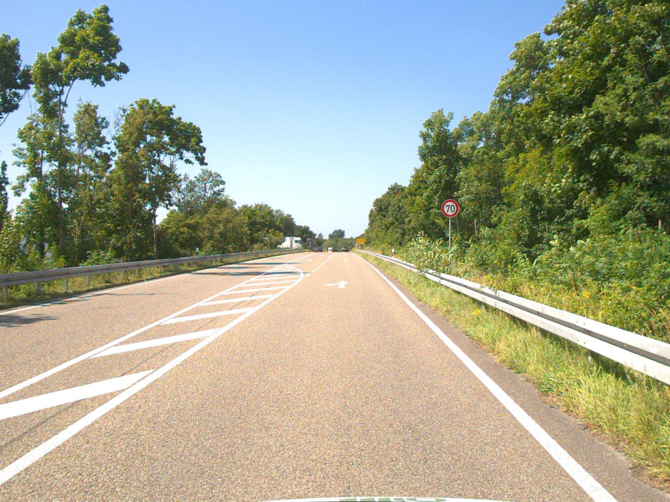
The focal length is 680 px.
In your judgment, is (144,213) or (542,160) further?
(144,213)

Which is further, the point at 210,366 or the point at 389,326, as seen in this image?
the point at 389,326

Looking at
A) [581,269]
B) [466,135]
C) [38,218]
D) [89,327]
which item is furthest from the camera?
[466,135]

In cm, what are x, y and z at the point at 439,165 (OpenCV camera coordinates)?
(642, -503, 4132)

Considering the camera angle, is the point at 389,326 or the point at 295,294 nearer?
the point at 389,326

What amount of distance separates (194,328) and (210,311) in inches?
134

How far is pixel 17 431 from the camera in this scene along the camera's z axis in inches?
223

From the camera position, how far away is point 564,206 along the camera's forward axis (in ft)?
75.8

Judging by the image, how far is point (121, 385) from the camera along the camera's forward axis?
294 inches

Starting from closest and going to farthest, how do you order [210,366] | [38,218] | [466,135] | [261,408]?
[261,408]
[210,366]
[38,218]
[466,135]

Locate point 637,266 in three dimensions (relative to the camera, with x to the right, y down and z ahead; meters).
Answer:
(6.14, 0.30, 13.57)

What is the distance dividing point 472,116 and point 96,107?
88.5 ft

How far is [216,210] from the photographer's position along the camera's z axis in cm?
7770

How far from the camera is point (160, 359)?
9099 mm

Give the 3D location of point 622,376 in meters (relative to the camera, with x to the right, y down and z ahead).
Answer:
(2.49, 1.04, 5.78)

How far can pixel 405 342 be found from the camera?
10.8 meters

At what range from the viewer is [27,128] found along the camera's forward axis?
40.2 metres

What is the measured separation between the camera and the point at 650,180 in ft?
61.3

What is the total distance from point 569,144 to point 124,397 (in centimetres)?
1864

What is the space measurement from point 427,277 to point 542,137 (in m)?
6.33

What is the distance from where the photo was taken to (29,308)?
643 inches

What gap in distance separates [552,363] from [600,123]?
15103mm

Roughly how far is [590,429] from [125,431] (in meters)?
3.89
